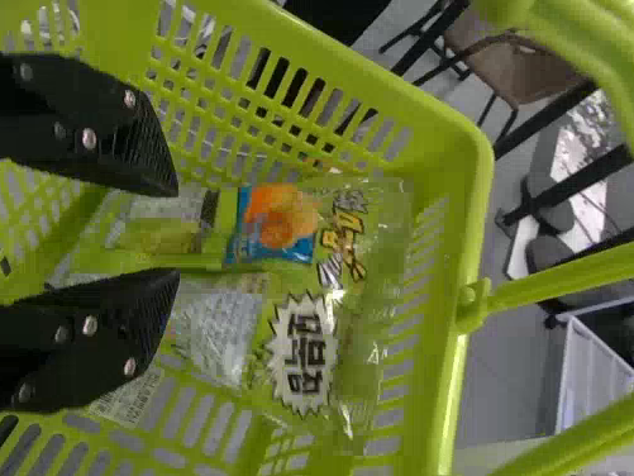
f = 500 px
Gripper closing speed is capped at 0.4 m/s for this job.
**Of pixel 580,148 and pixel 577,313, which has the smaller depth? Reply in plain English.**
Pixel 577,313 is closer.

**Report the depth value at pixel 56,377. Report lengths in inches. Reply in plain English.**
Close to 4.9 inches.

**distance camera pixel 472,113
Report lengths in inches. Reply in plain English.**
I'd estimate 81.6 inches.

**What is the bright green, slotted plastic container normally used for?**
It is used for holding and carrying items, such as shopping.

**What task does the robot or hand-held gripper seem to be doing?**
Picking or placing packaged goods

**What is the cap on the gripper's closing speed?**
0.4 m/s

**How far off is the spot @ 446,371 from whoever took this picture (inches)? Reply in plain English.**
I'd say 7.9 inches.

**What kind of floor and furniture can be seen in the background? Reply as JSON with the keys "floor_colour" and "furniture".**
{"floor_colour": "grey", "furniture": "chair"}

